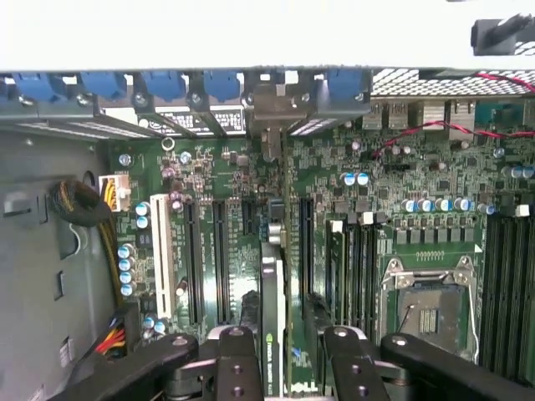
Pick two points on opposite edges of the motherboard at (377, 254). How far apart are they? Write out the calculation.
Real size ~ 30.0 cm
Edge pixels: (120, 269), (524, 246)
Size in the image = sqrt((524 - 120)**2 + (269 - 246)**2) = 405 px
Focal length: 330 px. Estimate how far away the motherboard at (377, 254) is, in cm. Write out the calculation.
Depth = focal length * real size / size in the image = 330 * 30.0 / 405 = 24.4 cm
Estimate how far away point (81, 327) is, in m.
0.196
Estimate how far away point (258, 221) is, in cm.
23.6
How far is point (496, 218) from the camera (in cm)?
24.4
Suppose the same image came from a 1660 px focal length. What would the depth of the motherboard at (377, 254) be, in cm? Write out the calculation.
Depth = focal length * real size / size in the image = 1660 * 30.0 / 405 = 123.0 cm
